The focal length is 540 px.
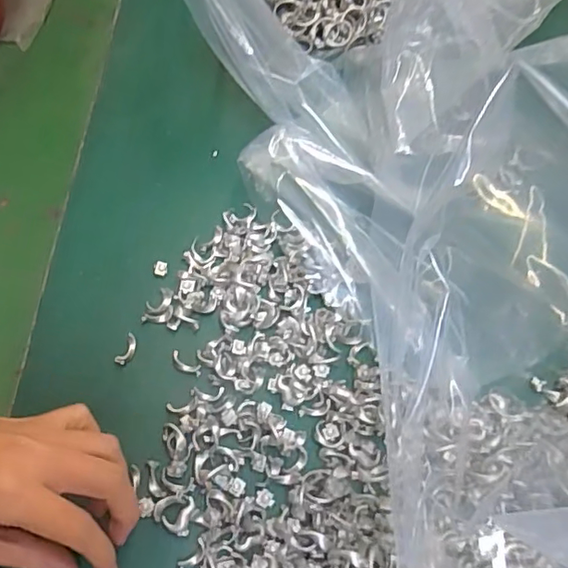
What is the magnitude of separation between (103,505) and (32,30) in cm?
141.7

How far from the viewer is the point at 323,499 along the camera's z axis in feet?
0.96

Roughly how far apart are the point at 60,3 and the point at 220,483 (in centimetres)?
146.2

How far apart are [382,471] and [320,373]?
0.205 feet

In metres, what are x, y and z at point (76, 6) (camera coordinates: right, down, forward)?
(-0.548, -0.717, 1.347)

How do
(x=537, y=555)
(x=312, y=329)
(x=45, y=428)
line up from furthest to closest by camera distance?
1. (x=312, y=329)
2. (x=537, y=555)
3. (x=45, y=428)

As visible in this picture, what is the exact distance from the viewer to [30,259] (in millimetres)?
1008

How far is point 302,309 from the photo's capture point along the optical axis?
1.114ft

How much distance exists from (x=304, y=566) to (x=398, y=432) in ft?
0.29

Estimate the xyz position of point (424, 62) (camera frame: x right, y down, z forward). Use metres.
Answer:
(0.072, -0.123, 0.329)

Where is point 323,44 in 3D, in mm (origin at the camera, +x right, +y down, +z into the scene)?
(23, -179, 430)

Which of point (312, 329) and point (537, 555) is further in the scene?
point (312, 329)

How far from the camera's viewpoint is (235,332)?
327 mm

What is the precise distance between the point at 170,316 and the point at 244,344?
0.158ft

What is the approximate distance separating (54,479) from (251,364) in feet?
0.43

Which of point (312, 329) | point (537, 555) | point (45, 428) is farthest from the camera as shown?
point (312, 329)

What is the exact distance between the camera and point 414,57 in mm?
323

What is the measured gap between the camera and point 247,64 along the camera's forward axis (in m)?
0.35

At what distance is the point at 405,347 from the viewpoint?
308mm

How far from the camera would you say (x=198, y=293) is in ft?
1.09

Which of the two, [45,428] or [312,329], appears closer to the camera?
[45,428]

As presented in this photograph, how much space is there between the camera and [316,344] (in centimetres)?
33.2
